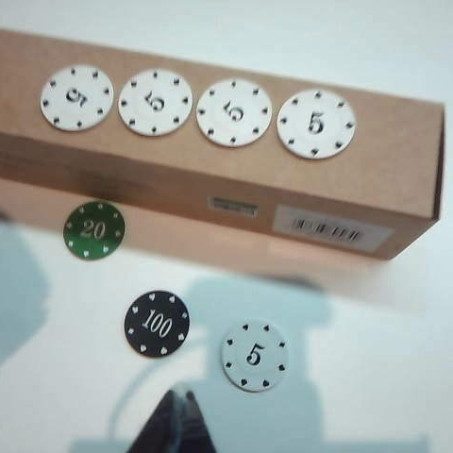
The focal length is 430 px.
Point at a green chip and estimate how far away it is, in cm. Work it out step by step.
Location: (93, 229)
Endpoints: (71, 252), (116, 208)
Size in the image = sqrt((116 - 71)^2 + (252 - 208)^2) = 63 px
Real size ≈ 3.9 cm
Distance = focal length * real size / size in the image = 430 * 3.9 / 63 = 26.6 cm
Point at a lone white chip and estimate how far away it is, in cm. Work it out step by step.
Location: (256, 355)
Endpoints: (254, 320), (254, 392)
Size in the image = 392 - 320 = 72 px
Real size ≈ 3.9 cm
Distance = focal length * real size / size in the image = 430 * 3.9 / 72 = 23.3 cm
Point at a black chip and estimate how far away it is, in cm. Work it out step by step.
Location: (157, 322)
Endpoints: (133, 348), (181, 300)
Size in the image = sqrt((181 - 133)^2 + (348 - 300)^2) = 68 px
Real size ≈ 3.9 cm
Distance = focal length * real size / size in the image = 430 * 3.9 / 68 = 24.7 cm
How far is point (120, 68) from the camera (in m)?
0.231
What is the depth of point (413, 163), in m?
0.208
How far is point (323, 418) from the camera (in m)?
0.235
